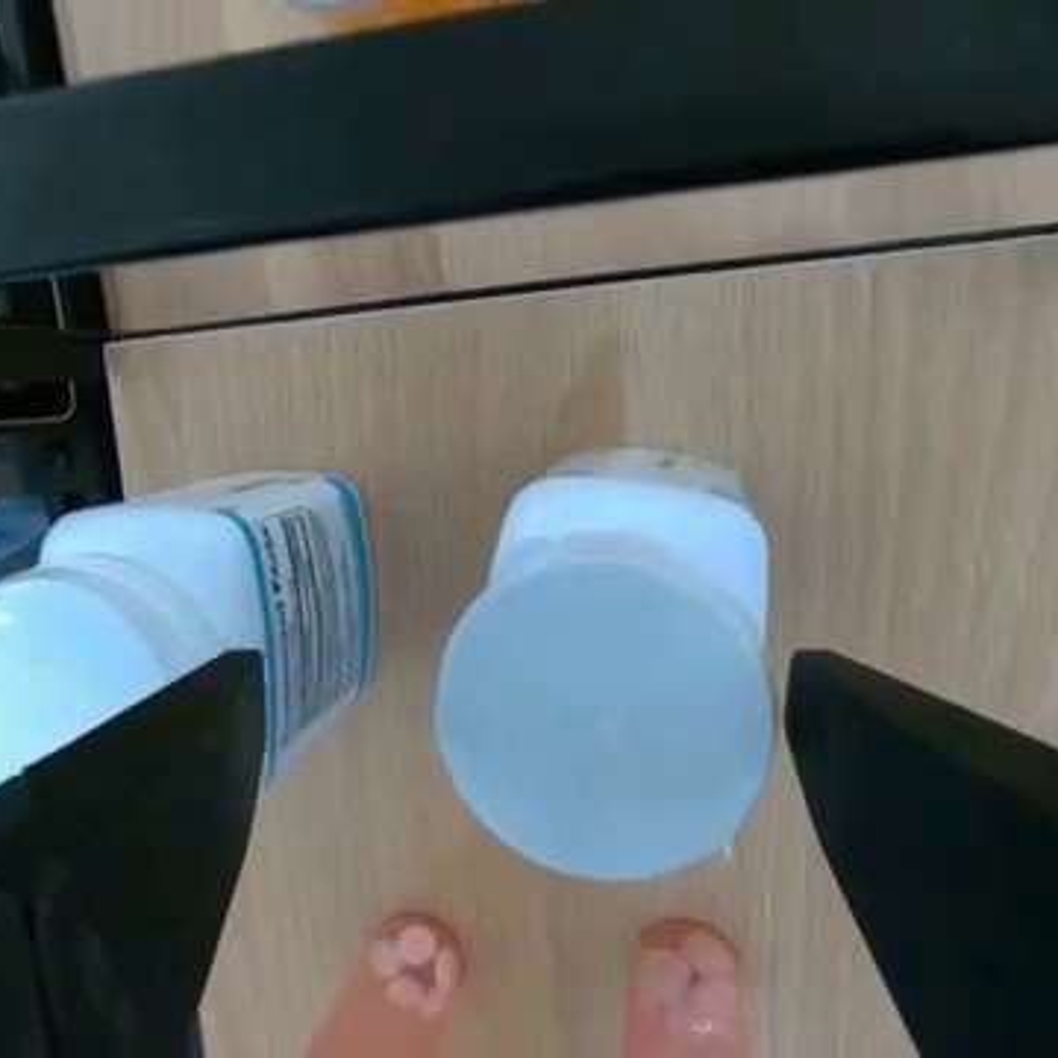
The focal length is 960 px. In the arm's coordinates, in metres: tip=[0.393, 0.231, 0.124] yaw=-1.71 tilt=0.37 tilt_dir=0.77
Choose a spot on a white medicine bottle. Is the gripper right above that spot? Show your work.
White medicine bottle: at (598, 706)
Spot straight below the gripper: (540, 683)
Offset right in the image ≈ 0.006 m
Offset up in the image ≈ -0.002 m
Image right, in the arm's axes = (cos(yaw), sin(yaw)) = (cos(-1.71), sin(-1.71)) = (-0.139, -0.990)
Image up, in the arm's axes = (-sin(yaw), cos(yaw)) = (0.990, -0.139)
Move = offset right * image right + offset up * image up = 0.006 * (-0.139, -0.990) + (-0.002) * (0.990, -0.139) = (-0.003, -0.006) m
Target = tip + move = (0.393, 0.231) + (-0.003, -0.006) = (0.390, 0.225) m
Length of the move = sqrt((-0.003)^2 + (-0.006)^2) = 0.007 m
Lined up (within 0.02 m)? 0.007 < 0.02, so yes
